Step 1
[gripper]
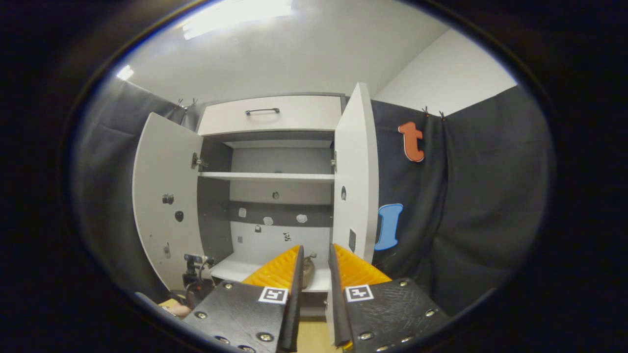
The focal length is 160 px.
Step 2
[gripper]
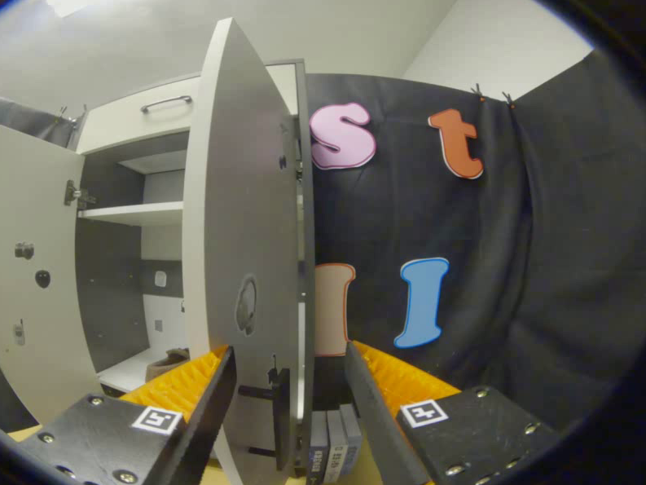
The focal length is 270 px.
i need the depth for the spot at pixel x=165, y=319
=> Roughly 25.2 in from the viewpoint.
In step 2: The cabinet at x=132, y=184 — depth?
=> 22.7 in or so.
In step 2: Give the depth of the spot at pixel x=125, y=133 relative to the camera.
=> Somewhere near 14.2 in.
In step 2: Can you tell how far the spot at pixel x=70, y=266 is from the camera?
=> It's 13.7 in away.
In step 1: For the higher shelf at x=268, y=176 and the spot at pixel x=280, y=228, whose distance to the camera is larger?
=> The spot at pixel x=280, y=228 is deeper.
